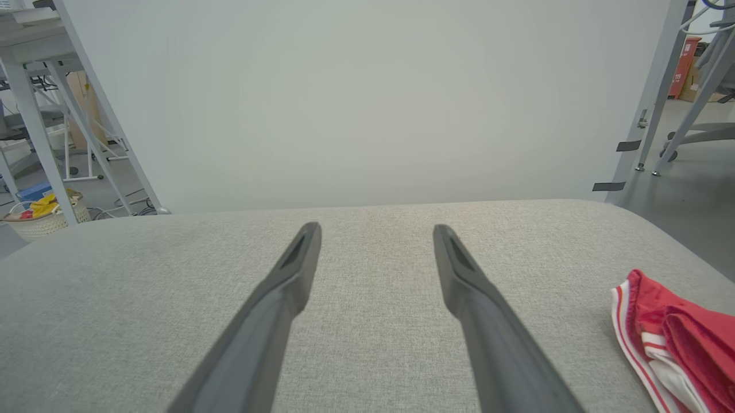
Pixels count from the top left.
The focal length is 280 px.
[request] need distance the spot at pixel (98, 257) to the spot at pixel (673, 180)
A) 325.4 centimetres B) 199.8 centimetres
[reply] B)
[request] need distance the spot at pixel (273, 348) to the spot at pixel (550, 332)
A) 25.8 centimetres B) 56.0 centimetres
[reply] A)
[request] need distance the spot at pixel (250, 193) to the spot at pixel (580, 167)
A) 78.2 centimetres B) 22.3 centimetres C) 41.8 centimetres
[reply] A)
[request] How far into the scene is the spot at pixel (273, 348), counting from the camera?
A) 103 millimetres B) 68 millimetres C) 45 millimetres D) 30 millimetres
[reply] B)
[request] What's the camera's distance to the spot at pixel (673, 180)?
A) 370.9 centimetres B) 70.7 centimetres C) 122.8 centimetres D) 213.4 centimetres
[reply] C)
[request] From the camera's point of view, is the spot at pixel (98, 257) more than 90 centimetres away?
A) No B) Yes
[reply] A)
